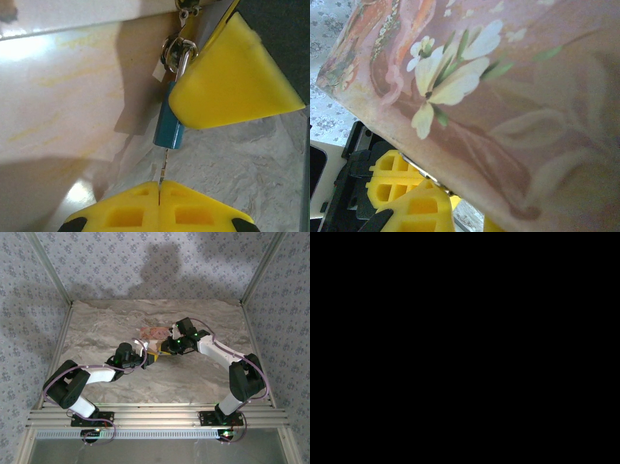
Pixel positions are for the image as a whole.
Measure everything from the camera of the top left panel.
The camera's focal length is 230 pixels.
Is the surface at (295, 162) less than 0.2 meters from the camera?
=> No
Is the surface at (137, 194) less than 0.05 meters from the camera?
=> No
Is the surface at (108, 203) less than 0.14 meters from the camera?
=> Yes
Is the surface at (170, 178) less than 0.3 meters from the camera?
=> Yes
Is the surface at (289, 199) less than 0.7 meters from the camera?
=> Yes
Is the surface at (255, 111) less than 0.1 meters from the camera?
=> Yes
